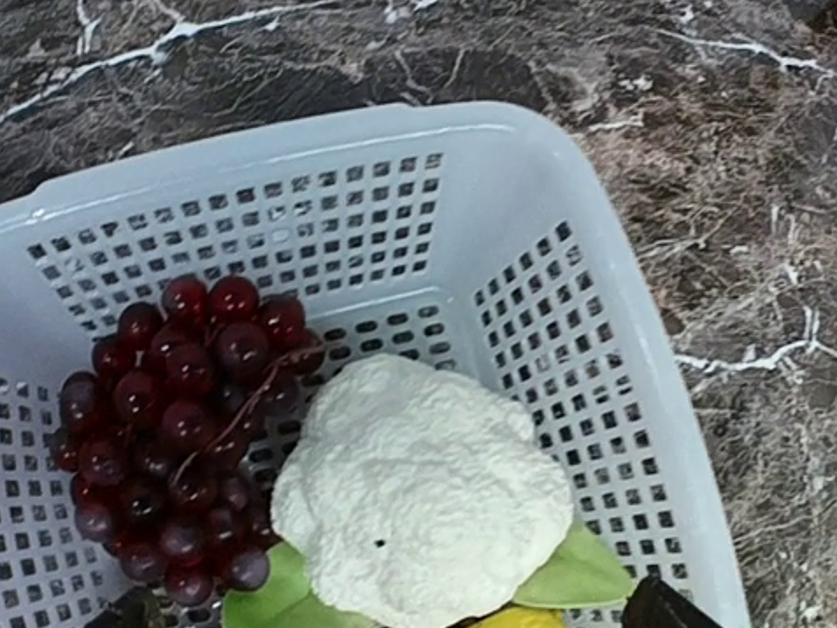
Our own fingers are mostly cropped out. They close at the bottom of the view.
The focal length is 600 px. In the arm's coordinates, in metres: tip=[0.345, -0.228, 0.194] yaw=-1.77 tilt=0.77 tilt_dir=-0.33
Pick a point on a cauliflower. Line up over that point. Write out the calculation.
Cauliflower: pixel (420, 500)
Spot straight below the gripper: (355, 564)
Offset right in the picture ≈ 0.020 m
Offset up in the picture ≈ 0.022 m
Picture right, in the arm's axes = (cos(yaw), sin(yaw)) = (cos(-1.77), sin(-1.77)) = (-0.198, -0.980)
Picture up, in the arm's axes = (-sin(yaw), cos(yaw)) = (0.980, -0.198)
Move = offset right × picture right + offset up × picture up = 0.020 × (-0.198, -0.980) + 0.022 × (0.980, -0.198) = (0.018, -0.024) m
New position = tip + move = (0.345, -0.228) + (0.018, -0.024) = (0.363, -0.252) m
Distance to move = √(0.018² + (-0.024)²) = 0.030 m
Lined up before the move (within 0.02 m)? 0.030 ≥ 0.02, so no
